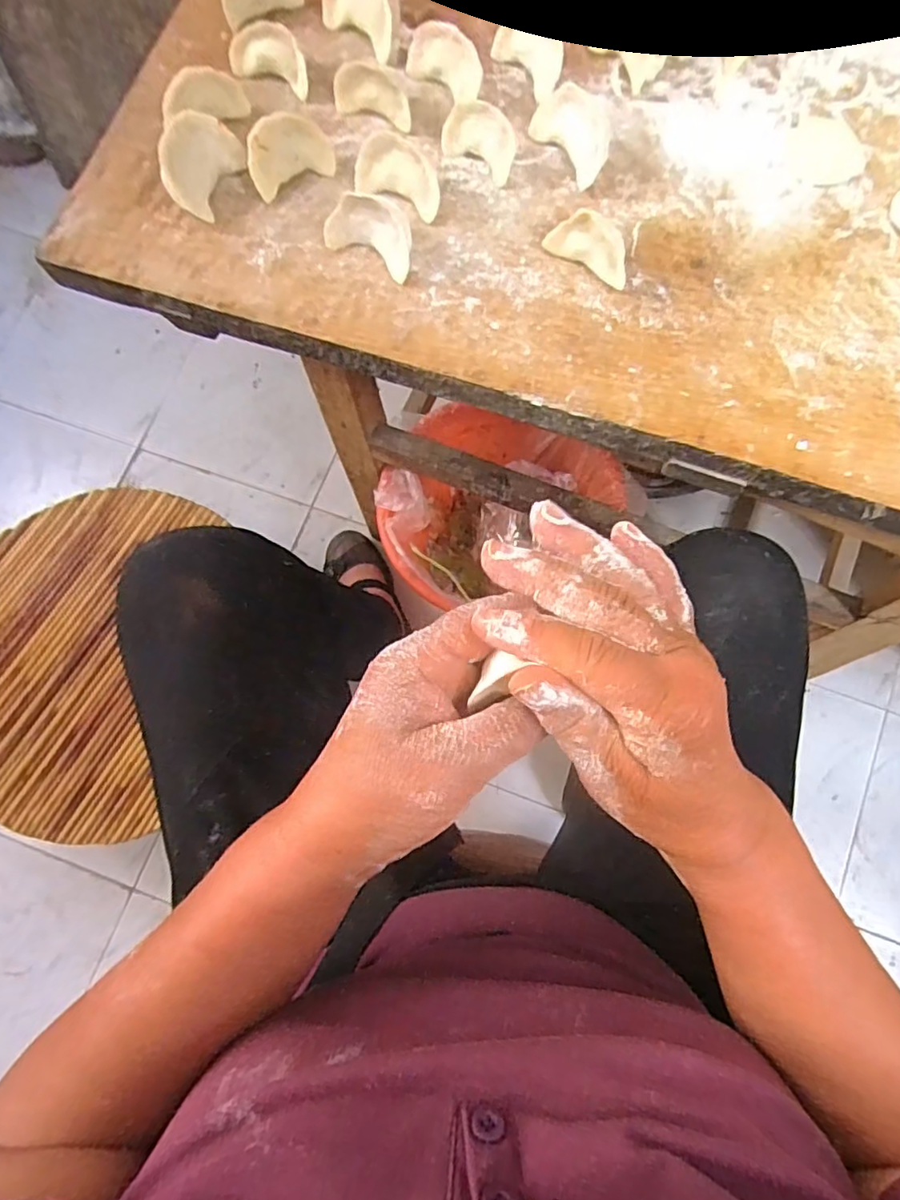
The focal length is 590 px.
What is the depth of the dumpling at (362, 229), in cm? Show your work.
Endpoints: (324, 221), (410, 264)
True size ≈ 6.2 cm
Size in pixels = √((410 - 324)² + (264 - 221)²) = 96 px
Distance = focal length × true size / size in pixels = 590 × 6.2 / 96 = 38.1 cm
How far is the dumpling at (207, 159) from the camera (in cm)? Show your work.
Endpoints: (219, 121), (173, 201)
True size ≈ 6.2 cm
Size in pixels = √((219 - 173)² + (201 - 121)²) = 92 px
Distance = focal length × true size / size in pixels = 590 × 6.2 / 92 = 39.8 cm
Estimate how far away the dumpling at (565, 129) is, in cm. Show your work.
Endpoints: (538, 103), (601, 170)
True size ≈ 6.2 cm
Size in pixels = √((601 - 538)² + (170 - 103)²) = 92 px
Distance = focal length × true size / size in pixels = 590 × 6.2 / 92 = 39.8 cm
